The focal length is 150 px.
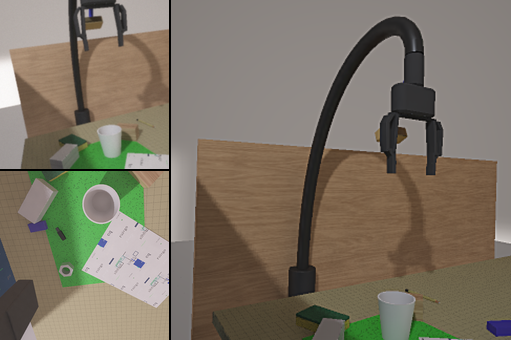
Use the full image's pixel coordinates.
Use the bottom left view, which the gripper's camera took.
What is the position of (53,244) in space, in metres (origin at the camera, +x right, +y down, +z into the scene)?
(-0.087, -0.031, 0.453)

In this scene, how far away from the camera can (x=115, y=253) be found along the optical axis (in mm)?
442

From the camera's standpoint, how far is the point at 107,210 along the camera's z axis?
382 millimetres

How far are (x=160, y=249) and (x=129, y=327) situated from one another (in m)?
0.33

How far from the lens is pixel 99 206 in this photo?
390 millimetres

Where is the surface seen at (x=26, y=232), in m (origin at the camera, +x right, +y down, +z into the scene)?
(-0.161, -0.064, 0.448)

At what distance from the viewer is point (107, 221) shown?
1.075 feet

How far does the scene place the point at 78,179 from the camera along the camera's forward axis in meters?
0.37

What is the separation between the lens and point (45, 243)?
0.46m

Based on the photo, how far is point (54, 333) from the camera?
60.9 cm

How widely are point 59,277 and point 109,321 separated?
0.25m

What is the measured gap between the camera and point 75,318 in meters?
0.57
